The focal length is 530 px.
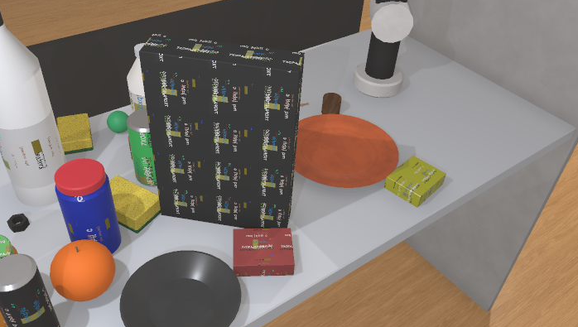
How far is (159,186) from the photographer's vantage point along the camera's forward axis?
2.662 ft

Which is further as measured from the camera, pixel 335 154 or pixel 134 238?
pixel 335 154

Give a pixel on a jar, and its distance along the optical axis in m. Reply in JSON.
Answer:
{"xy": [88, 203], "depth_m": 0.698}

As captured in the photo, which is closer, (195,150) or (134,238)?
(195,150)

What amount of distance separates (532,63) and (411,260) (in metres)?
0.746

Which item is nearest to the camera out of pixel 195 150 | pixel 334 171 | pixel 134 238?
pixel 195 150

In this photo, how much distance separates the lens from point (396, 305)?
1.528 metres

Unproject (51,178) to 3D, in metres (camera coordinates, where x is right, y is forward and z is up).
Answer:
(-0.374, 0.831, -0.024)

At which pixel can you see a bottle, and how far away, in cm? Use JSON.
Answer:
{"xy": [17, 109], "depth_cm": 73.5}

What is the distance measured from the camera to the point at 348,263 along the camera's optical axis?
0.802m

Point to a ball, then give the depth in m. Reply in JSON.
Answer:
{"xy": [118, 122], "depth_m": 0.980}

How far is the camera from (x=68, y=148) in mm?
945

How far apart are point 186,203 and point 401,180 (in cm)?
36.4

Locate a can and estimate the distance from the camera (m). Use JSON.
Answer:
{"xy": [24, 302], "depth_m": 0.597}

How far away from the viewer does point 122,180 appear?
0.862 m

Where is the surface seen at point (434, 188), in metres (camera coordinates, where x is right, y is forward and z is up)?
(0.252, 0.922, -0.043)

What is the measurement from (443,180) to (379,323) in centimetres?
68.2

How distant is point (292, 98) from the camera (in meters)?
0.672

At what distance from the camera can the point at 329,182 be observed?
0.917 metres

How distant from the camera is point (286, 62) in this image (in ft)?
2.175

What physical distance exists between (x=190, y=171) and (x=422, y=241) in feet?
3.468
